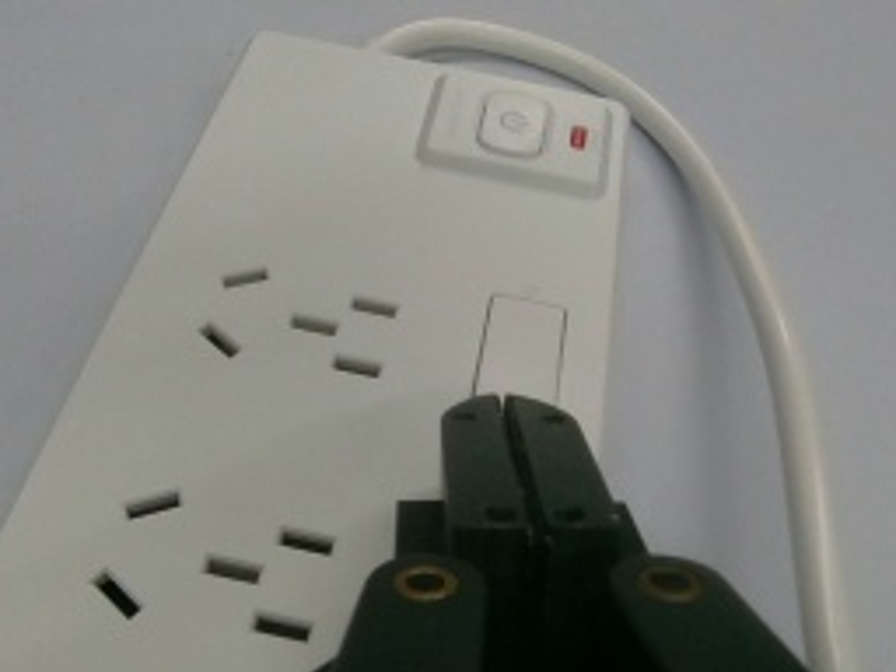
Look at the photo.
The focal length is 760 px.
Operator: Which word wrongly describes where the white power strip is relative to the switch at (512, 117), right or left?
Robot: right
Operator: Suppose the image is rotated so its right edge becomes the top edge. Would the switch be below or above the white power strip?
Robot: above
